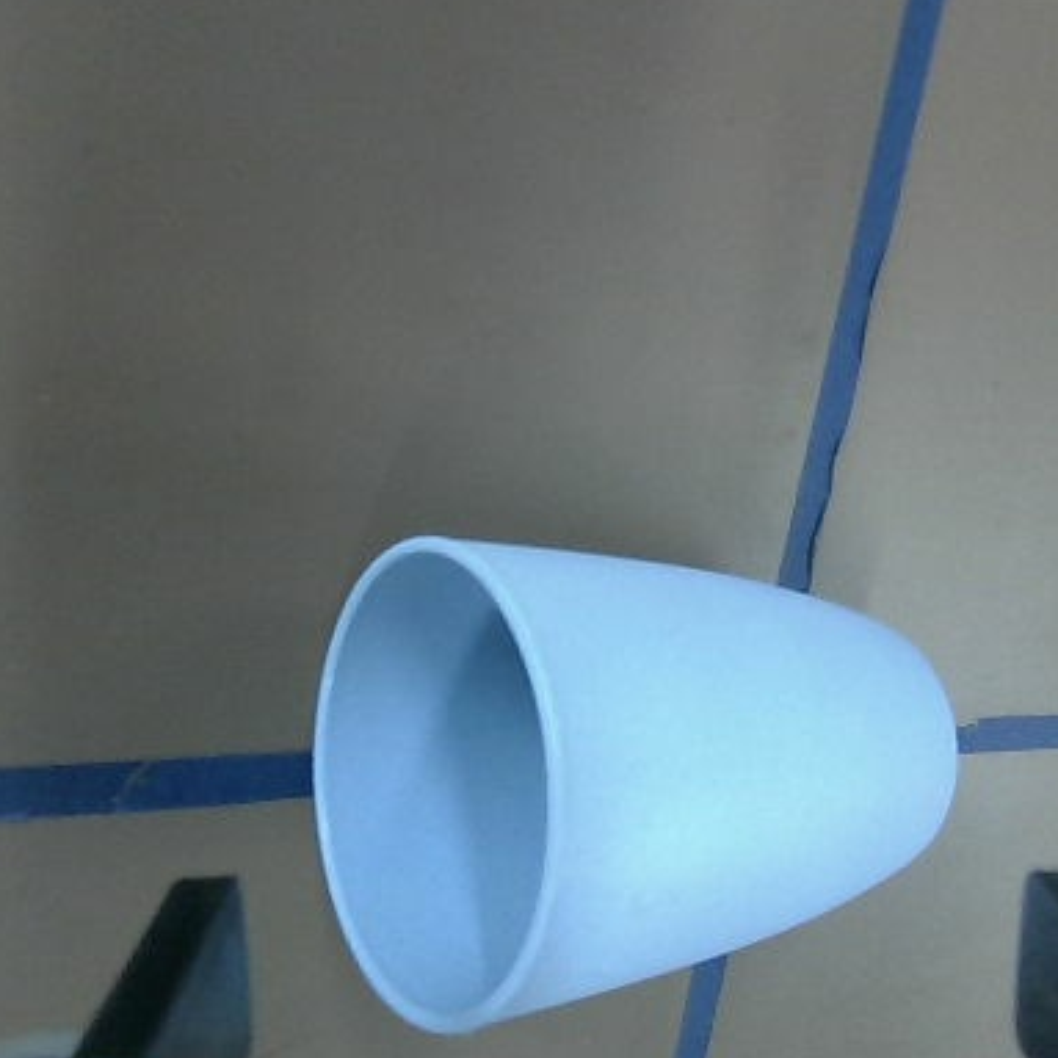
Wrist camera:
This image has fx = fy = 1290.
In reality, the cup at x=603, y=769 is 7.0 centimeters wide.
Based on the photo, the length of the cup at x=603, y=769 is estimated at 11.6 centimeters.
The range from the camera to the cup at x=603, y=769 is 18.2 centimeters.
